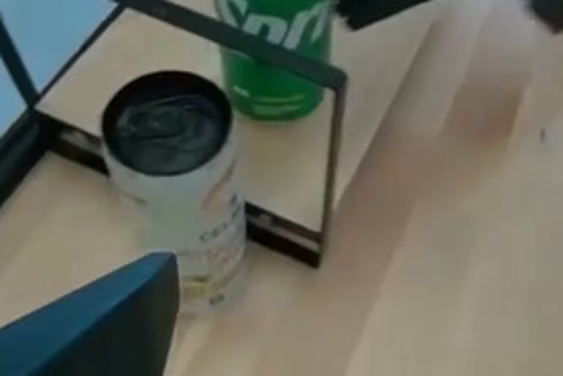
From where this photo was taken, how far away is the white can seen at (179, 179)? around 26.4 cm
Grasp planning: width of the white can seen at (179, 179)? around 4.7 cm
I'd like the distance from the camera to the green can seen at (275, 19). around 32.6 cm
